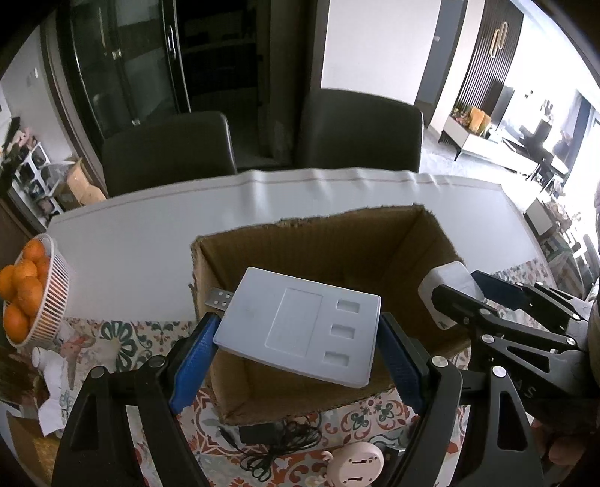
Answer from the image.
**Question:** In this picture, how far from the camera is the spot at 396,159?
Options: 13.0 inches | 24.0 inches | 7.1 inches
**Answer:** 24.0 inches

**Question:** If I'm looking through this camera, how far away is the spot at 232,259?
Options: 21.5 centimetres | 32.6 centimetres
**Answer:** 21.5 centimetres

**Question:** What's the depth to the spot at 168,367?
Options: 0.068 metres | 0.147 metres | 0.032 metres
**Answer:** 0.068 metres

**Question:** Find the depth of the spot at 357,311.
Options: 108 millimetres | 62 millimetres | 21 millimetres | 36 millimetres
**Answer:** 108 millimetres

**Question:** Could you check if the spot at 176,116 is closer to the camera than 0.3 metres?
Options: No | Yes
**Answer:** No

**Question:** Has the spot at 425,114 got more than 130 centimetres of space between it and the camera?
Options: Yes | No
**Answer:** Yes

